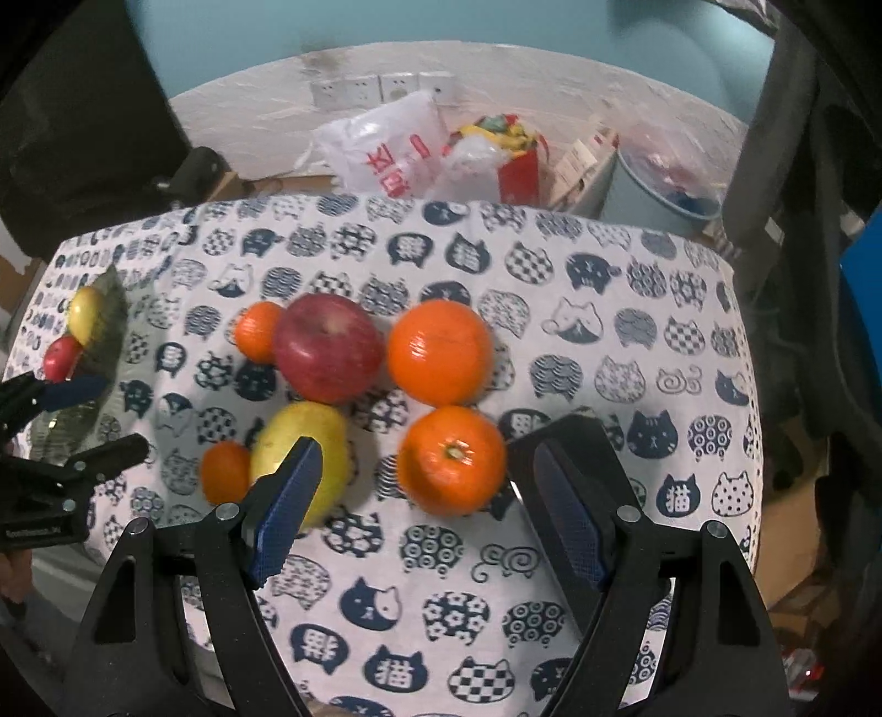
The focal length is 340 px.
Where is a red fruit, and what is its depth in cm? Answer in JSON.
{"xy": [329, 349], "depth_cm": 18.8}
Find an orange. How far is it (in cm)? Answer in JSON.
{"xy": [451, 454], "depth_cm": 16.8}
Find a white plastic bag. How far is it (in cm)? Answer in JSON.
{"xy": [387, 150], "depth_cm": 58.3}
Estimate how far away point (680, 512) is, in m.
0.173
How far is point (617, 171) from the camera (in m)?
0.500
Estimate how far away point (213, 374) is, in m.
0.245
